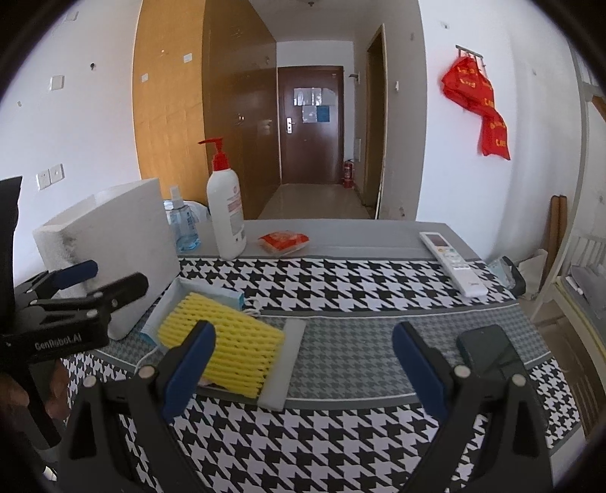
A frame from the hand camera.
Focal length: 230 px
distance from the point at (380, 82) to the point at (432, 383), in inches? approximately 111.7 in
Is the point at (380, 82) more remote from the camera than the point at (464, 346)? Yes or no? yes
Compare the point at (353, 404) with the point at (176, 304): which one is closer to the camera? the point at (353, 404)
